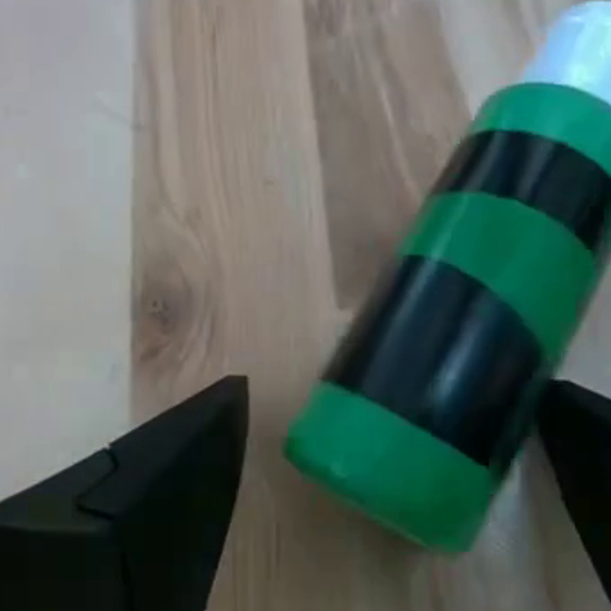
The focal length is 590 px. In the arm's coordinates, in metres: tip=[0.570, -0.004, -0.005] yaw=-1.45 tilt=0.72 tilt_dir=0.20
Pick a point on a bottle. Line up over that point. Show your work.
Bottle: at (410, 426)
Spot straight below the gripper: (403, 401)
Error right in the picture ≈ 0.001 m
Error up in the picture ≈ -0.008 m
Picture right, in the arm's axes = (cos(yaw), sin(yaw)) = (cos(-1.45), sin(-1.45)) = (0.121, -0.993)
Picture up, in the arm's axes = (-sin(yaw), cos(yaw)) = (0.993, 0.121)
Move = error right × picture right + error up × picture up = 0.001 × (0.121, -0.993) + (-0.008) × (0.993, 0.121) = (-0.008, -0.002) m
Target = tip + move = (0.570, -0.004) + (-0.008, -0.002) = (0.562, -0.006) m
Length of the move = √((-0.008)² + (-0.002)²) = 0.008 m
Lined up already (within 0.02 m)? 0.008 < 0.02, so yes
